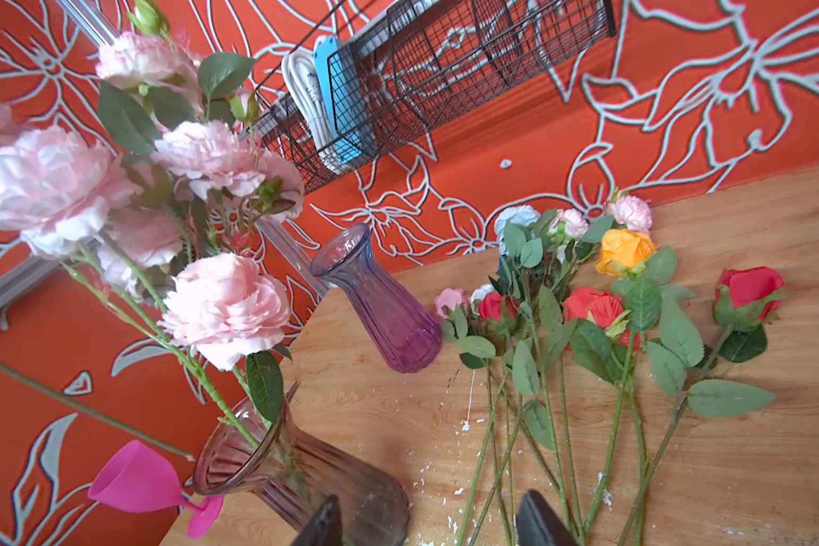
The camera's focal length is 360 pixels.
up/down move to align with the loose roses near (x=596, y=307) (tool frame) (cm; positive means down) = 10.2
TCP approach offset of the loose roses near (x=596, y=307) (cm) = 31.0
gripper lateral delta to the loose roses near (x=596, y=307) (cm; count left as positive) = -19.7
